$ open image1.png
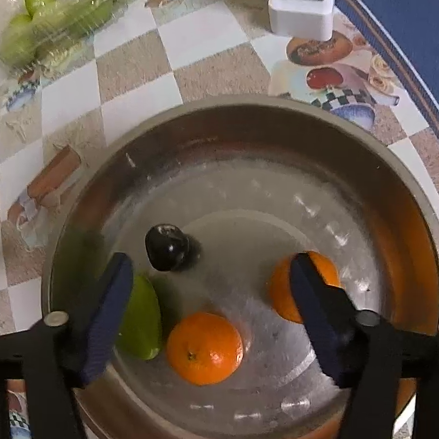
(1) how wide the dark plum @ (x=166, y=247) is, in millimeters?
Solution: 29
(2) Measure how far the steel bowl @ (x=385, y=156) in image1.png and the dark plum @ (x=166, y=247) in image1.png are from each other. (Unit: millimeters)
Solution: 128
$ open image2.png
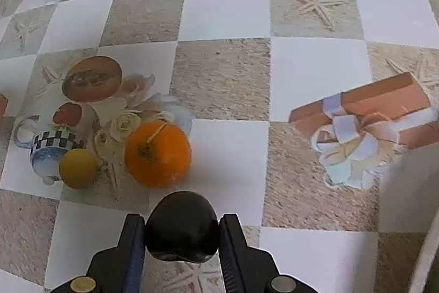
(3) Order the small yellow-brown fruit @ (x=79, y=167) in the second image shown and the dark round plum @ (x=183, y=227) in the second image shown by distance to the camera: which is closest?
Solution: dark round plum
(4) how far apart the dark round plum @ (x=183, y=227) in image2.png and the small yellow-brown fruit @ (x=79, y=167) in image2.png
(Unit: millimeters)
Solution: 104
